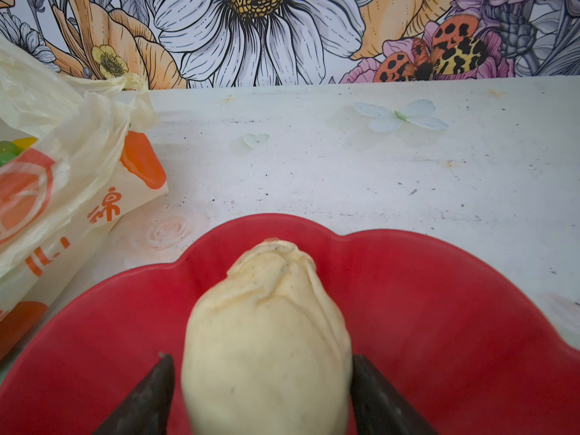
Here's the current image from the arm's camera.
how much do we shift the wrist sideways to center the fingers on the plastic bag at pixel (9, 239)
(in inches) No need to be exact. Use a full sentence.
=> Laterally, the plastic bag at pixel (9, 239) lies away from the gripper tips by 5 inches left.
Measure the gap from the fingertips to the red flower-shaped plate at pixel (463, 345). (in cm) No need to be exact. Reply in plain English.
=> Straight-line range from the fingertips to the red flower-shaped plate at pixel (463, 345): 9 centimeters.
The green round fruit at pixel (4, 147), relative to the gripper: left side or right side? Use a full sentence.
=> The lateral correction needed for the green round fruit at pixel (4, 147) is to the left.
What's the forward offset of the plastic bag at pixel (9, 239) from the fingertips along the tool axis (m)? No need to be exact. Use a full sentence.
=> In the gripper's forward direction, the gap from the tips to the plastic bag at pixel (9, 239) measures 0.04 meters.
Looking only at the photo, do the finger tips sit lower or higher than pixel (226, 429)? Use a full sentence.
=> The finger tips are higher in the photo.
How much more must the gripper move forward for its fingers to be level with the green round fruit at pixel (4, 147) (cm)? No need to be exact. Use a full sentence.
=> In the pointing direction, the distance still to close between the jaws and the green round fruit at pixel (4, 147) is 19 centimeters.
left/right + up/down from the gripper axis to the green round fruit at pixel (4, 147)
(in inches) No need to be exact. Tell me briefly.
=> It's 10 inches left and 2 inches up.
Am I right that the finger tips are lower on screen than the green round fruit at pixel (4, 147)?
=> Yes.
